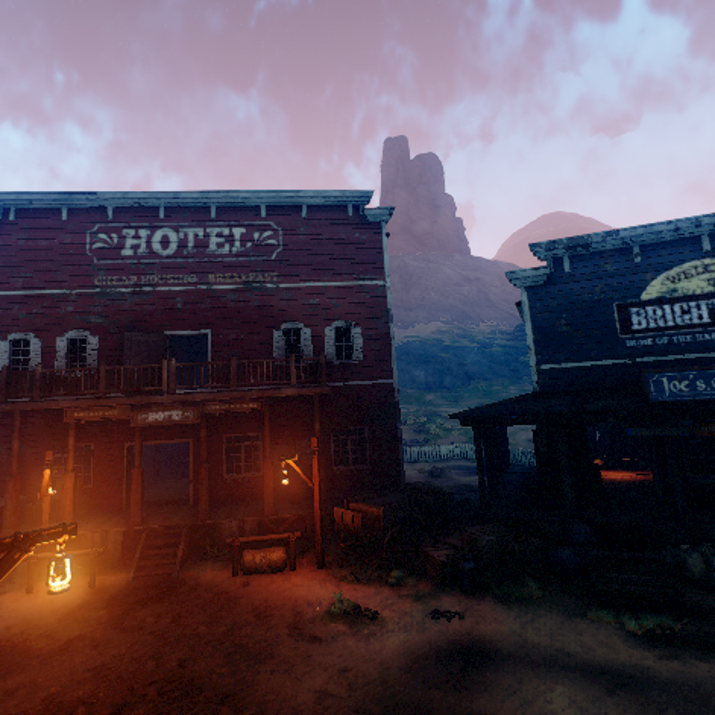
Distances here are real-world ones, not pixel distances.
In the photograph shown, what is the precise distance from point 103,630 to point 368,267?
1431cm

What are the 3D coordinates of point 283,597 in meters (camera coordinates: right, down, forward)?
(-1.75, 5.45, 11.75)

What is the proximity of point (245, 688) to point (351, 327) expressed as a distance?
512 inches

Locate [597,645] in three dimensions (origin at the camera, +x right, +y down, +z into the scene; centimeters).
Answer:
(408, 488, 913)

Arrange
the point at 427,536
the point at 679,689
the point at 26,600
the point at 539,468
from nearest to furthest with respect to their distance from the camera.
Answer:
1. the point at 679,689
2. the point at 26,600
3. the point at 539,468
4. the point at 427,536

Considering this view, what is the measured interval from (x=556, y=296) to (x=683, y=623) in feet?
29.0

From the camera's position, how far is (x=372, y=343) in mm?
19407

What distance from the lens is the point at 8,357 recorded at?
1723cm

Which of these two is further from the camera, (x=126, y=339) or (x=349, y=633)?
(x=126, y=339)

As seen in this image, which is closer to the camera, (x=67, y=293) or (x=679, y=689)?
(x=679, y=689)

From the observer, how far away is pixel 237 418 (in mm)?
18361

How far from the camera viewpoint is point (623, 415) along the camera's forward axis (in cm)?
1264

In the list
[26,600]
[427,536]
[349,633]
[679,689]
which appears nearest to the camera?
[679,689]

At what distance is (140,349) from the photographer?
17.3 m

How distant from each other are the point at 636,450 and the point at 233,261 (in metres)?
18.5

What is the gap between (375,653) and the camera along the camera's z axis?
9.12 m

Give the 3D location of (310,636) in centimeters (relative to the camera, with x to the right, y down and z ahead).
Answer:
(-93, 524, 982)

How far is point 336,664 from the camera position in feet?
28.9

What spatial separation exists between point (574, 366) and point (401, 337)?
5017 cm

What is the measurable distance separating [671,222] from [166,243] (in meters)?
17.2

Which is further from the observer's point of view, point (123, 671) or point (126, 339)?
point (126, 339)

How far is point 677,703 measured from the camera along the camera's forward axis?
7.50 meters

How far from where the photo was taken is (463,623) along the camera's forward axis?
33.3ft
